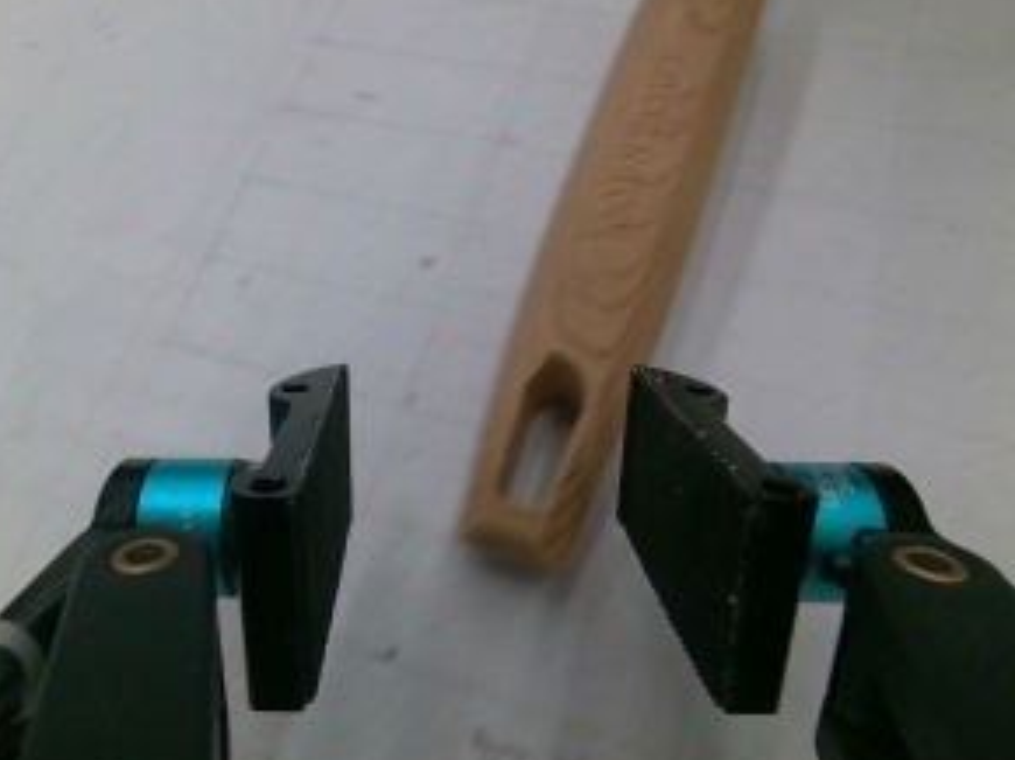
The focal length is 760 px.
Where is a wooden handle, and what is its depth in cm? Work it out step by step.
Position in the image: (621, 236)
Edge pixels: (549, 236), (678, 281)
Size in the image = √((678 - 549)² + (281 - 236)²) = 137 px
Real size ≈ 2.2 cm
Depth = focal length · real size / size in the image = 760 · 2.2 / 137 = 12.2 cm
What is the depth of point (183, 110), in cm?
16.5
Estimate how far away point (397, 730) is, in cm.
10.8
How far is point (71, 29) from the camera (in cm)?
18.1
